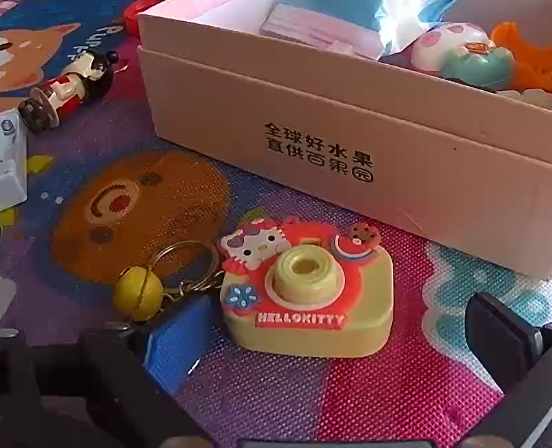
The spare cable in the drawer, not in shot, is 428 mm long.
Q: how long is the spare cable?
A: The spare cable is 428 mm long.
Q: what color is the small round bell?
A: The bell is yellow.
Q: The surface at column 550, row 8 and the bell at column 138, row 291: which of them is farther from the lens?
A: The surface at column 550, row 8
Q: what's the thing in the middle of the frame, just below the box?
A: It's a toy Hello Kitty camera on a keyring.
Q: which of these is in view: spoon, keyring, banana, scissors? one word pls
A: Keyring
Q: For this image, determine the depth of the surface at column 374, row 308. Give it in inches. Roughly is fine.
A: ~6in
